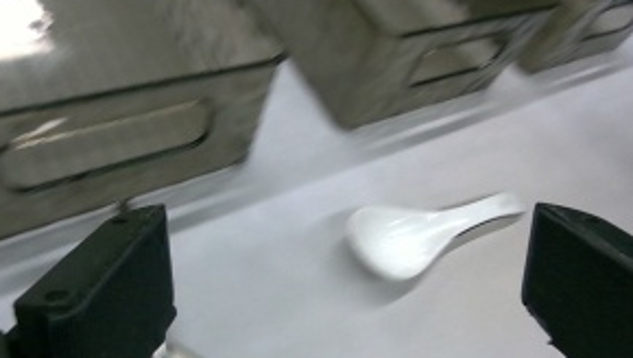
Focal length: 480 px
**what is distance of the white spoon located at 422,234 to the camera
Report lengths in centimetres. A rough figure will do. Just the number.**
26

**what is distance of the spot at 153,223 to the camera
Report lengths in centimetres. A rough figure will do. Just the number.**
9

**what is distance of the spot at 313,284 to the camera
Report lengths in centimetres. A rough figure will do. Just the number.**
23

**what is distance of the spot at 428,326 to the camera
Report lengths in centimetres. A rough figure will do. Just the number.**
24

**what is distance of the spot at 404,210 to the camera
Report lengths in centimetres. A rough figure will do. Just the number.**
26

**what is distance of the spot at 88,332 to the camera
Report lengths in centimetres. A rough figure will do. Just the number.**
6

